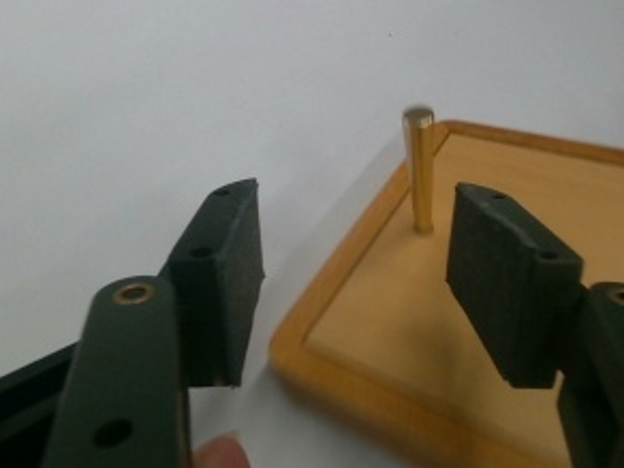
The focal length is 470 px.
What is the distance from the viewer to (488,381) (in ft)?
0.36

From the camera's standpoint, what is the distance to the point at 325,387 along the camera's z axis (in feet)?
0.37

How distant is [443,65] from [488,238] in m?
0.16

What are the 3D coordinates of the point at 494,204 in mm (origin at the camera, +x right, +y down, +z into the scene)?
(37, -6, 94)

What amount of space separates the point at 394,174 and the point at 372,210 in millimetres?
21

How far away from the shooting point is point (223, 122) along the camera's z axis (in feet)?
0.57

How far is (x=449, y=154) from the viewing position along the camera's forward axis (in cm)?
18.8

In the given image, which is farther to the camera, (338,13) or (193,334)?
(338,13)

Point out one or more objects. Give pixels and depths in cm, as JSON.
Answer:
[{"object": "board", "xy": [622, 229], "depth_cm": 15.5}, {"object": "brass peg", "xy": [419, 167], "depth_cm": 12.9}]

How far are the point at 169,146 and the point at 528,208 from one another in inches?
5.14

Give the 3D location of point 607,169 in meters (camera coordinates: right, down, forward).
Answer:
(0.114, -0.025, 0.175)

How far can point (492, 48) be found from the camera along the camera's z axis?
9.72 inches

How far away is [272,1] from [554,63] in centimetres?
16.1

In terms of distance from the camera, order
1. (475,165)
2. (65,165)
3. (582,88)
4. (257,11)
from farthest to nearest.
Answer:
1. (582,88)
2. (257,11)
3. (475,165)
4. (65,165)

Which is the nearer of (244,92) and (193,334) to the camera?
(193,334)

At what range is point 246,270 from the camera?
9.5 cm

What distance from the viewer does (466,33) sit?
0.810 ft

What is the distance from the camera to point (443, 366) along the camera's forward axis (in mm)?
115
